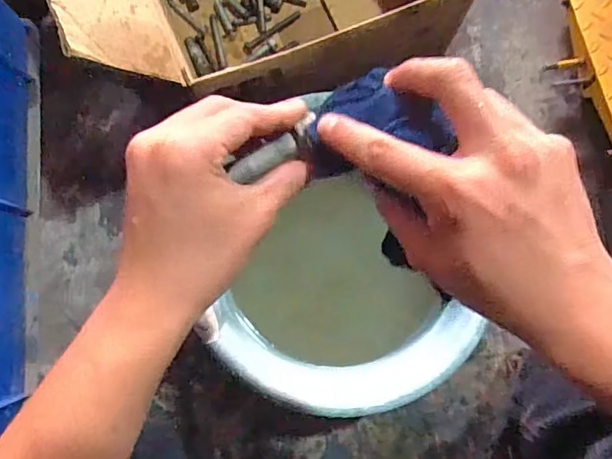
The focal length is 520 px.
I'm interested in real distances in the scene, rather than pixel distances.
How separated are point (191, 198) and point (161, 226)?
1.9 centimetres

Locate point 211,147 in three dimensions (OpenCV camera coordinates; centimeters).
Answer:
(-4.4, -3.8, 23.9)

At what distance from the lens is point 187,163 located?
0.235m

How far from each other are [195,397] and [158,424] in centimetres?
6.2

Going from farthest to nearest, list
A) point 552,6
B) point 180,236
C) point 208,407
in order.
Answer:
point 552,6 → point 208,407 → point 180,236

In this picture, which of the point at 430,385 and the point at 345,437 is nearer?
the point at 430,385

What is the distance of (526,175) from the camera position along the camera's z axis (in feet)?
0.714

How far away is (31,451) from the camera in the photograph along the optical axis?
22.9 centimetres

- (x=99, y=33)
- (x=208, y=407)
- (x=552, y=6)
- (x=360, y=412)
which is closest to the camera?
(x=99, y=33)

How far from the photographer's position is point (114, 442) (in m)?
0.248

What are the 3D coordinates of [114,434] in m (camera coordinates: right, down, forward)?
(-0.090, 0.096, 0.246)

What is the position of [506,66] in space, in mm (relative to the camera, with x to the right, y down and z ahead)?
(320, -262, 824)

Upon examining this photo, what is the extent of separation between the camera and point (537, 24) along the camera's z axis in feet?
2.768

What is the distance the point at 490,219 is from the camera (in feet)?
0.710

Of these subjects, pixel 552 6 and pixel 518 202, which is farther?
pixel 552 6

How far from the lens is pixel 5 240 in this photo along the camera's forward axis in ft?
1.749

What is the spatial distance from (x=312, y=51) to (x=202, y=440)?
55.7cm

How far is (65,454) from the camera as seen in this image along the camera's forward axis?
235 millimetres

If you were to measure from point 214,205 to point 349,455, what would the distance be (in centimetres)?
62.3

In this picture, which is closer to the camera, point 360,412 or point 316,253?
point 360,412

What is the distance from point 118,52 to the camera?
1.742 feet

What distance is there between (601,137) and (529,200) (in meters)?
0.688

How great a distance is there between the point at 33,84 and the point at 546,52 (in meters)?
0.761
